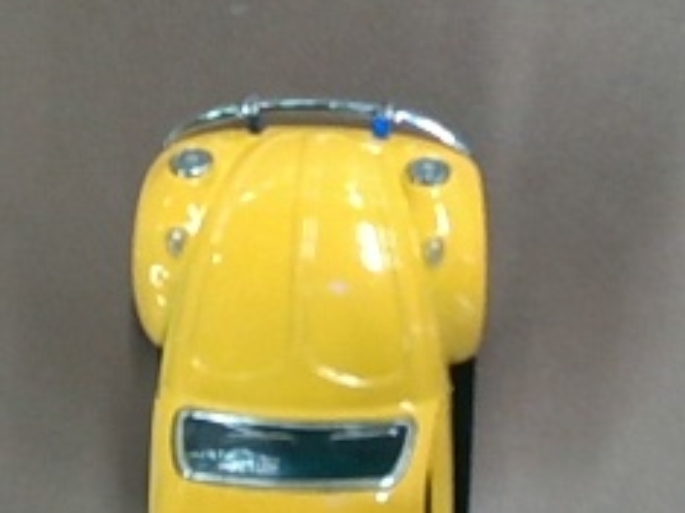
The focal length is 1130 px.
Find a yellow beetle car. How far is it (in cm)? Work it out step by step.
Position in the image: (310, 246)
Opposite edges: (150, 478), (459, 478)
Size in pixels = 459 − 150 = 309 px
True size ≈ 3.8 cm
Depth = focal length × true size / size in pixels = 1130 × 3.8 / 309 = 13.9 cm
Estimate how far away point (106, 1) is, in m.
0.167
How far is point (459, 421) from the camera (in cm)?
17.2
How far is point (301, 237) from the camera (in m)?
0.136
